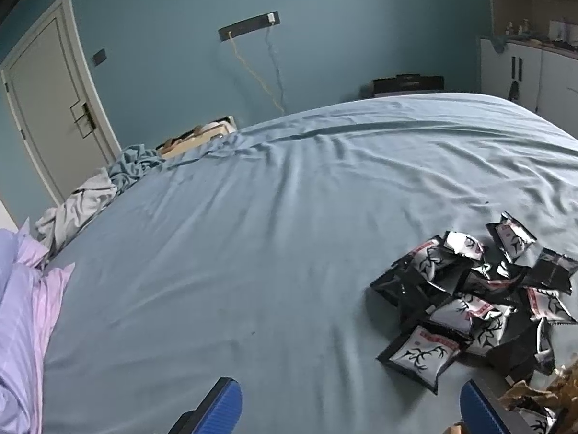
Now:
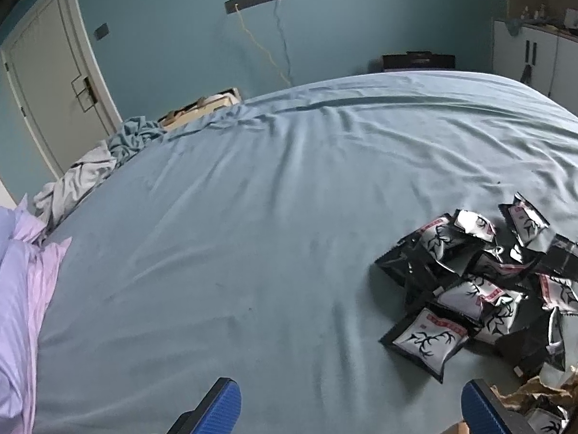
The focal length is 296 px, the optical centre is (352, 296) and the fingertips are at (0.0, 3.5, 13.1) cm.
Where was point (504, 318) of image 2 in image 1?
[494, 331]
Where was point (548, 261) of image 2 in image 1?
[535, 275]
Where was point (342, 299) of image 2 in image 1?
[340, 321]
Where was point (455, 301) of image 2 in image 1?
[446, 318]
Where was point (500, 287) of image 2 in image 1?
[489, 302]
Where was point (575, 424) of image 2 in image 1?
[564, 423]
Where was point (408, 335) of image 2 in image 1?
[403, 351]
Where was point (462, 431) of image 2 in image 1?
out of view
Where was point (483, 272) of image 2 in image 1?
[473, 289]
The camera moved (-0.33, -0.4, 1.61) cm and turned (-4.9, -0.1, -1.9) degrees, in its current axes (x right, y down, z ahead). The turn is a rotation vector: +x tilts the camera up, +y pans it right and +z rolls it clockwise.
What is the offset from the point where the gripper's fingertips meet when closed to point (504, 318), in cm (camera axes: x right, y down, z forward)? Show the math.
Match in image 1: (494, 331)
Lens distortion: too large to triangulate
Depth by eye ≈ 23.3 cm
Right of the camera ≈ 13.3 cm
Down from the camera ≈ 1.9 cm
From the fingertips = (right, down, depth) - fingertips = (13.3, 1.9, 23.3) - (0.0, 3.5, 13.1) = (13.3, -1.6, 10.2) cm
Between the fingers? no
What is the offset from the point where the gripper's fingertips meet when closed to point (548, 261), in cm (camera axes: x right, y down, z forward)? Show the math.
Match in image 1: (535, 275)
Lens distortion: too large to triangulate
Depth by eye ≈ 26.5 cm
Right of the camera ≈ 21.0 cm
Down from the camera ≈ -3.8 cm
From the fingertips = (right, down, depth) - fingertips = (21.0, -3.8, 26.5) - (0.0, 3.5, 13.1) = (21.0, -7.3, 13.4) cm
Between the fingers? no
